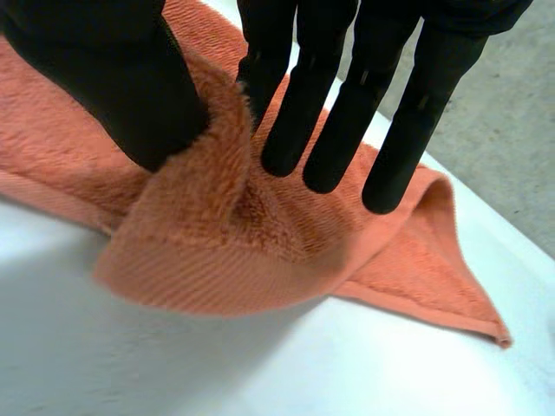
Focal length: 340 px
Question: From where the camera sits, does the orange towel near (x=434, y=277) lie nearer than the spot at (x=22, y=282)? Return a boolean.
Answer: false

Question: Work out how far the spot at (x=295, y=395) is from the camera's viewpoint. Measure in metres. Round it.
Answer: I'd estimate 0.11 m.

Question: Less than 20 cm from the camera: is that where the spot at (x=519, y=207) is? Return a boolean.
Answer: false

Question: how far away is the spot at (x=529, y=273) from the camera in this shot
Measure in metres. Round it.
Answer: Its depth is about 0.35 m.

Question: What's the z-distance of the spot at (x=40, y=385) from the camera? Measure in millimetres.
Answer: The camera is 75 mm from the spot at (x=40, y=385).

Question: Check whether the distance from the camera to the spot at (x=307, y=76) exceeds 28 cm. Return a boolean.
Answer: false

